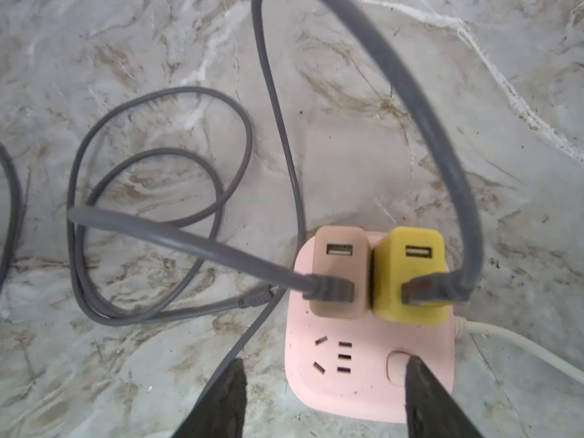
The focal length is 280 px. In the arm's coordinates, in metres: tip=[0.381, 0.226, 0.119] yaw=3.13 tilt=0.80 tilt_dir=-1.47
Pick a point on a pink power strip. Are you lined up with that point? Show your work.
Pink power strip: at (344, 357)
Where the gripper would land, going straight down: (341, 349)
Offset right in the image: about 0.002 m
Offset up in the image: about -0.004 m
Image right, in the arm's axes = (cos(yaw), sin(yaw)) = (cos(3.13), sin(3.13)) = (-1.000, 0.012)
Image up, in the arm's axes = (-sin(yaw), cos(yaw)) = (-0.012, -1.000)
Move = offset right * image right + offset up * image up = 0.002 * (-1.000, 0.012) + (-0.004) * (-0.012, -1.000) = (-0.002, 0.004) m
Target = tip + move = (0.381, 0.226) + (-0.002, 0.004) = (0.379, 0.230) m
Length of the move = sqrt((-0.002)^2 + 0.004^2) = 0.004 m
Lined up (within 0.02 m)? 0.004 < 0.02, so yes
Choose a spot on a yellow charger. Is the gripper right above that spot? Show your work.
Yellow charger: at (409, 254)
Where the gripper would land, going straight down: (341, 349)
Offset right in the image: about 0.035 m
Offset up in the image: about 0.042 m
Image right, in the arm's axes = (cos(yaw), sin(yaw)) = (cos(3.13), sin(3.13)) = (-1.000, 0.012)
Image up, in the arm's axes = (-sin(yaw), cos(yaw)) = (-0.012, -1.000)
Move = offset right * image right + offset up * image up = 0.035 * (-1.000, 0.012) + 0.042 * (-0.012, -1.000) = (-0.036, -0.042) m
Target = tip + move = (0.381, 0.226) + (-0.036, -0.042) = (0.345, 0.184) m
Length of the move = sqrt((-0.036)^2 + (-0.042)^2) = 0.055 m
Lined up (within 0.02 m)? 0.055 >= 0.02, so no
